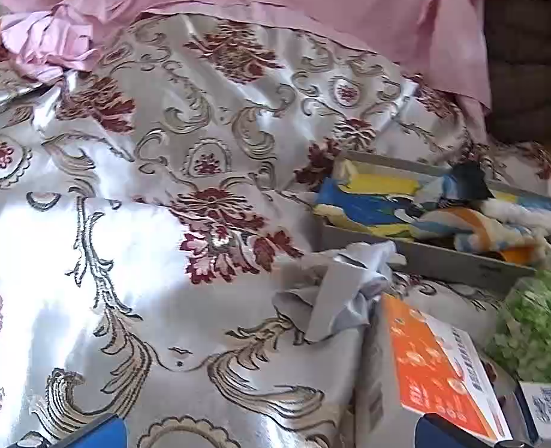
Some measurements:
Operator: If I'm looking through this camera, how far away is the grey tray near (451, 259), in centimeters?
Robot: 39.8 centimeters
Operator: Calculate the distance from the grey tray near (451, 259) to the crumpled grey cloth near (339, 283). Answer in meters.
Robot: 0.167 meters
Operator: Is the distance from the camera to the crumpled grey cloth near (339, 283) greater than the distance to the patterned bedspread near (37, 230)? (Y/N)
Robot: Y
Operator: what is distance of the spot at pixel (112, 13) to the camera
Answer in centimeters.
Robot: 84.9 centimeters
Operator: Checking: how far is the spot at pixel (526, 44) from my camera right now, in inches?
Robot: 31.1 inches
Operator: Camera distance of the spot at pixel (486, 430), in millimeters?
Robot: 193 millimeters
